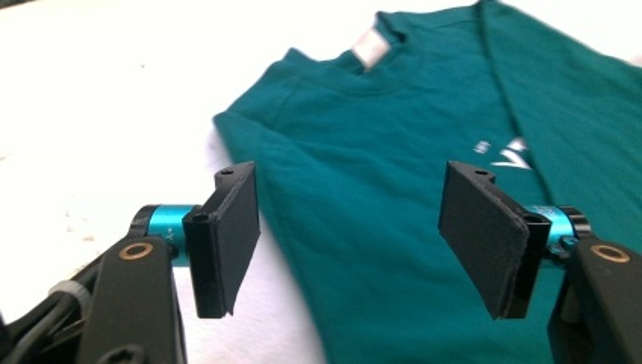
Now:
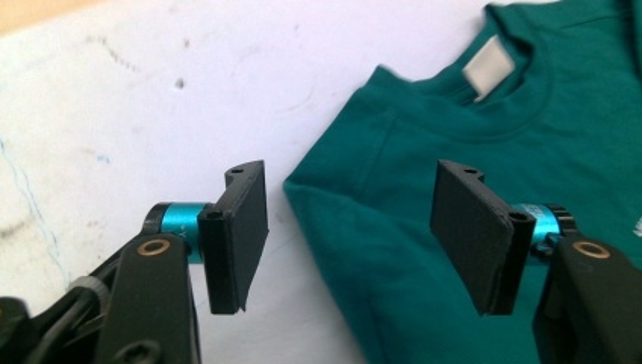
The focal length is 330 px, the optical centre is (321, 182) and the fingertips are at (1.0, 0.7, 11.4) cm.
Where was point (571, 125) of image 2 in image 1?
[435, 85]
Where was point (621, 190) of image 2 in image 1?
[467, 124]
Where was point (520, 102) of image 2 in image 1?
[394, 70]
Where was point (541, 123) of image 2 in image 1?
[412, 84]
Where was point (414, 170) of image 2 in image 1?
[312, 112]
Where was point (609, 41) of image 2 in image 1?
[468, 36]
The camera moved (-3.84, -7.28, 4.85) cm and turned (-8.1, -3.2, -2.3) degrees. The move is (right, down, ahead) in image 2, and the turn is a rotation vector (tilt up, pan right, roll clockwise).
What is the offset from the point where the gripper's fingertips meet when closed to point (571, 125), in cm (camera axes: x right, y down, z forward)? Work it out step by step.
Match in image 1: (435, 85)
Lens distortion: small
With the camera's turn undone = (435, 85) rotated by (8.1, 3.2, 2.3) degrees = (468, 34)
Shift in x = 468 - 571 = -103 px
Pixels from centre = 468 - 321 = 147 px
Depth = (focal length × move right - pixels from centre × move ahead) / shift = (330 × (-3.84) - 147 × 4.85) / (-103) = (-1267.2 - 712.95) / (-103) = -1980.15 / (-103) = 19.2 cm
Right of the camera ≈ 14.8 cm
Down from the camera ≈ -3.4 cm
From the fingertips = (right, down, depth) - fingertips = (14.8, -3.4, 19.2) - (1.0, 0.7, 11.4) = (13.8, -4.1, 7.8) cm
Would closing now pinch that exact spot? no
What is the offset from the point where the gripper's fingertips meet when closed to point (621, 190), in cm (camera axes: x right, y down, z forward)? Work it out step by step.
Match in image 1: (467, 124)
Lens distortion: small
With the camera's turn undone = (467, 124) rotated by (8.1, 3.2, 2.3) degrees = (499, 79)
Shift in x = 499 - 621 = -122 px
Pixels from centre = 499 - 321 = 178 px
Depth = (focal length × move right - pixels from centre × move ahead) / shift = (330 × (-3.84) - 178 × 4.85) / (-122) = (-1267.2 - 863.3) / (-122) = -2130.5 / (-122) = 17.5 cm
Right of the camera ≈ 16.1 cm
Down from the camera ≈ 0.4 cm
From the fingertips = (right, down, depth) - fingertips = (16.1, 0.4, 17.5) - (1.0, 0.7, 11.4) = (15.1, -0.3, 6.1) cm
Would closing now pinch that exact spot? no
